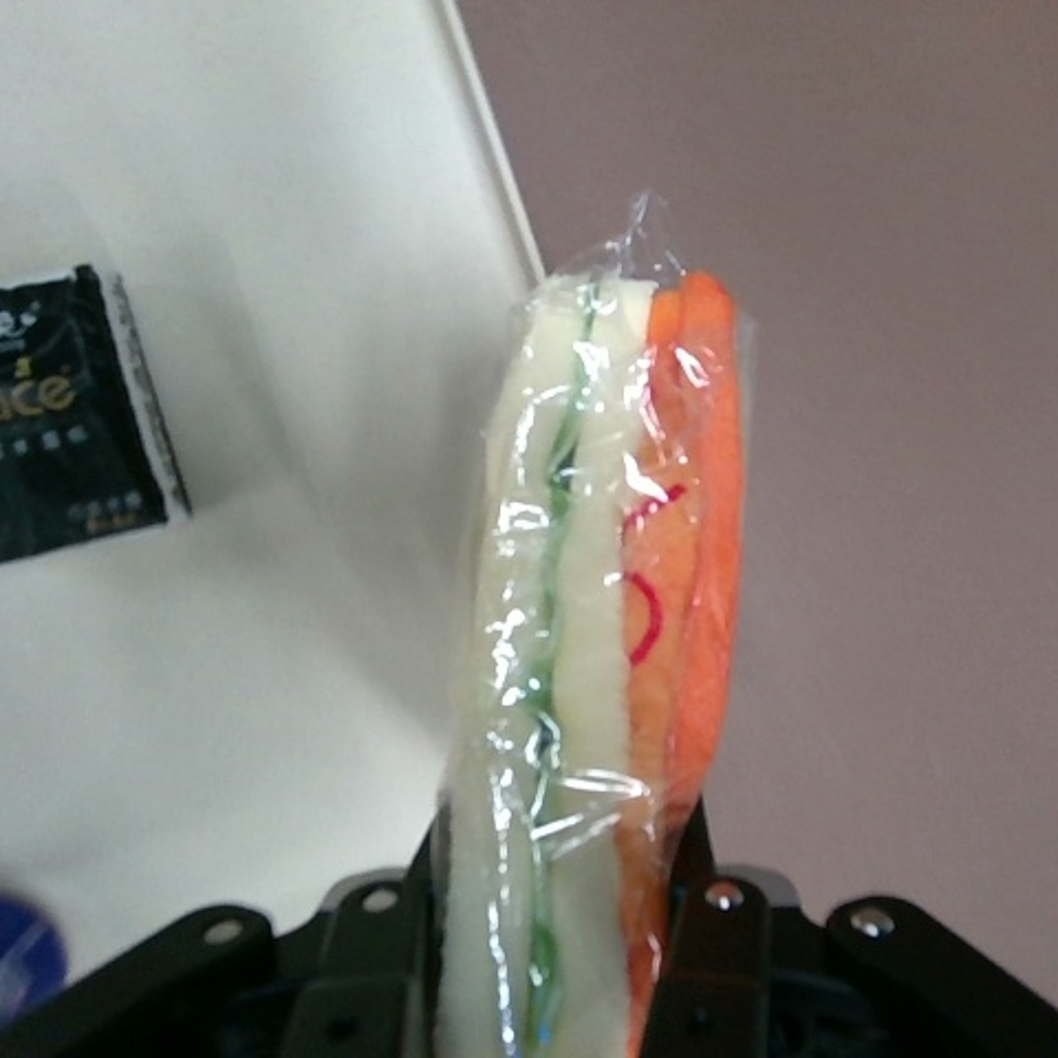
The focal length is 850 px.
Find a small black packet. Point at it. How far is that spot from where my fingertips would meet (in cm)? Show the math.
Where the fingertips would meet: at (580, 822), depth ≈ 15.5 cm
Small black packet: at (42, 439), depth ≈ 22.0 cm
Ahead = object depth - fingertip depth = 22.0 - 15.5 = 6.5 cm
Right of the fingertips ≈ -14.5 cm
Down from the fingertips ≈ -7.7 cm
Straight-line distance = √(ahead² + right² + down²) = √(6.5² + (-14.5)² + (-7.7)²) = 17.7 cm
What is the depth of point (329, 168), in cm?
25.6
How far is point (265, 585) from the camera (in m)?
0.26
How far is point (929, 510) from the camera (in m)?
0.31
